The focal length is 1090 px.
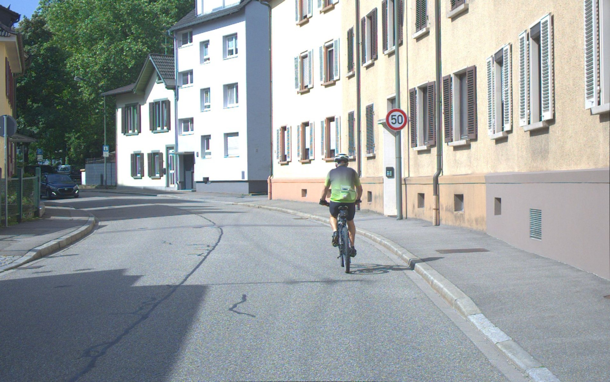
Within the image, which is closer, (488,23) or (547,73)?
(547,73)

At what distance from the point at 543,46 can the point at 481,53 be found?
5.72m

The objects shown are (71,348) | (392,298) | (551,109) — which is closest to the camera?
(71,348)

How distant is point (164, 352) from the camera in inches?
364

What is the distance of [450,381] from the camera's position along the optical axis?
8.19 m

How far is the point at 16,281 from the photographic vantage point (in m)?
17.2

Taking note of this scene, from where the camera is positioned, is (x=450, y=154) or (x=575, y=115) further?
(x=450, y=154)

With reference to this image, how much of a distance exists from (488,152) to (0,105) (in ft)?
63.2

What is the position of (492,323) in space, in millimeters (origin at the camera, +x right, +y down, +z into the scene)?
(1880, 1336, 10785)

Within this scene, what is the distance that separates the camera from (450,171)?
1004 inches

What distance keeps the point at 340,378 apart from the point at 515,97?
1210cm

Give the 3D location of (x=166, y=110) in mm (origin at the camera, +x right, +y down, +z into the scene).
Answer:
(-8997, -5007, 71624)

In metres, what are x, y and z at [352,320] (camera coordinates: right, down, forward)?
(0.51, 1.38, 11.35)

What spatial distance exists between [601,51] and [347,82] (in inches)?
1073

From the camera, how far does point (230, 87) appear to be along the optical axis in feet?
209

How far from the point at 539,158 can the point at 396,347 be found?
849 cm

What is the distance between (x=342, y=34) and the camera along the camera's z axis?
40809 millimetres

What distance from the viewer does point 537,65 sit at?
57.1 feet

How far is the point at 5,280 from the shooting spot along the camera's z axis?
691 inches

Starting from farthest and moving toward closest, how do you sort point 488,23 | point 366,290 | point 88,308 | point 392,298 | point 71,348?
point 488,23 → point 366,290 → point 392,298 → point 88,308 → point 71,348

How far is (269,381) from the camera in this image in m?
8.03

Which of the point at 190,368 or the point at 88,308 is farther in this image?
the point at 88,308

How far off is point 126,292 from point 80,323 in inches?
111
